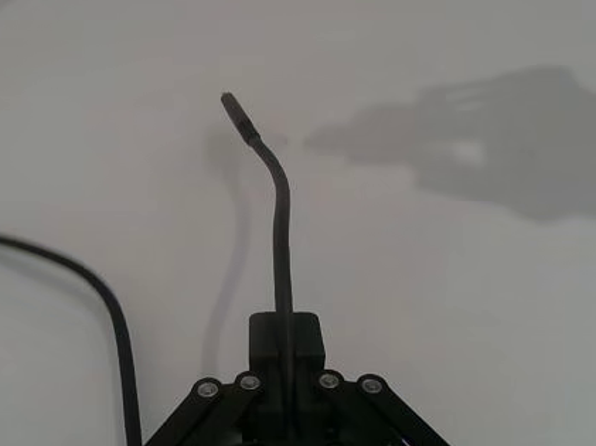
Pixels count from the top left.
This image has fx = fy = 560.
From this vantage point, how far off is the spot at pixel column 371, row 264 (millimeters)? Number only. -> 241
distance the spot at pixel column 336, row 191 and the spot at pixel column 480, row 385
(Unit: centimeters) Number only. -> 11.6
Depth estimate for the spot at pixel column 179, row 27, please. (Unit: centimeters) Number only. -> 41.7
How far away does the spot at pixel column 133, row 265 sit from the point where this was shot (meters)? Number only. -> 0.242
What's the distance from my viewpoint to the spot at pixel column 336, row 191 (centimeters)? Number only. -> 27.5
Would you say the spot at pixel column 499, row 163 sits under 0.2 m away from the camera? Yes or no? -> no
